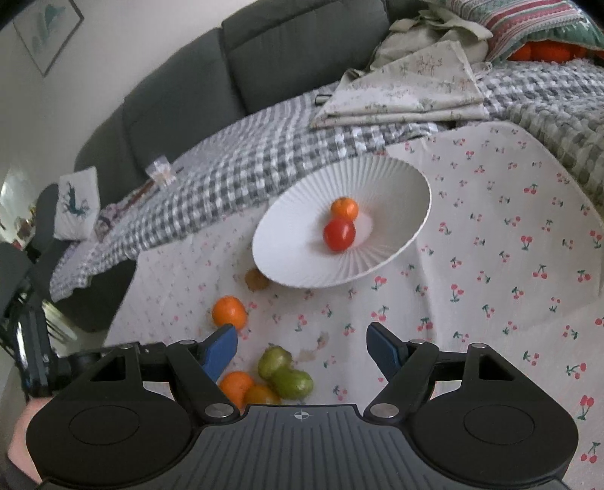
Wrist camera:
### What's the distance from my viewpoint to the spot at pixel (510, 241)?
Approximately 21.3 centimeters

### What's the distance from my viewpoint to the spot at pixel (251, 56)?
Approximately 76.2 centimeters

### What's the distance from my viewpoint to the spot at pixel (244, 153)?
Approximately 53.2 centimeters

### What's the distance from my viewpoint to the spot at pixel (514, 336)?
Approximately 16.4 centimeters

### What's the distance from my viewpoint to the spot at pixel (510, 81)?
Approximately 31.0 centimeters

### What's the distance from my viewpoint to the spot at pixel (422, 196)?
Approximately 26.4 centimeters

